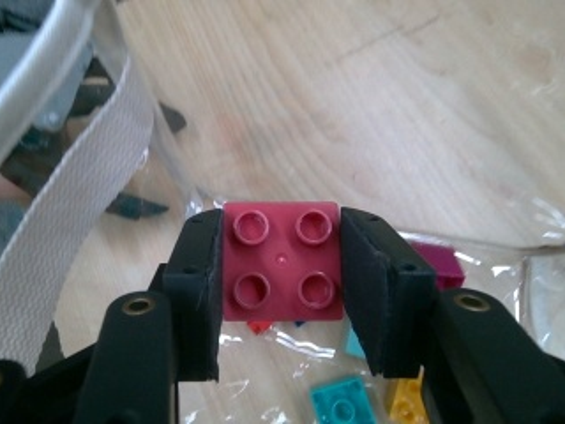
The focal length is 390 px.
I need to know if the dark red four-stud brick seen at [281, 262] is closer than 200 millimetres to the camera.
Yes

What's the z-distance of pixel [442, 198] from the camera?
Approximately 288 millimetres

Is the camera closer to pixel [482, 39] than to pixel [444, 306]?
No

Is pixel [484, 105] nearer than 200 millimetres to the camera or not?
No

